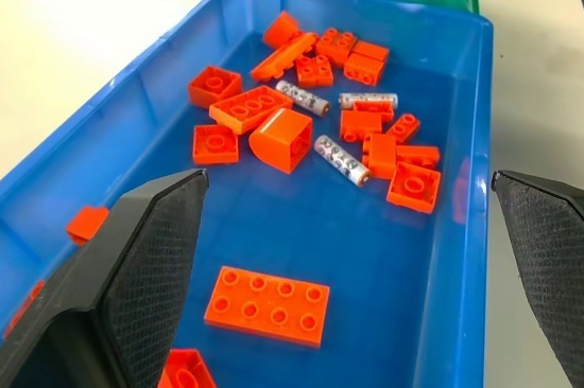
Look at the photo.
Whats the length of the orange bricks
1) 0.6 inches
2) 1.5 inches
3) 2.3 inches
4) 0.9 inches
3) 2.3 inches
From this photo, how wide is the orange bricks?
1) 2.9 inches
2) 1.8 inches
3) 1.2 inches
3) 1.2 inches
Estimate the distance between the camera and the orange bricks.
1) 14.5 inches
2) 8.5 inches
2) 8.5 inches
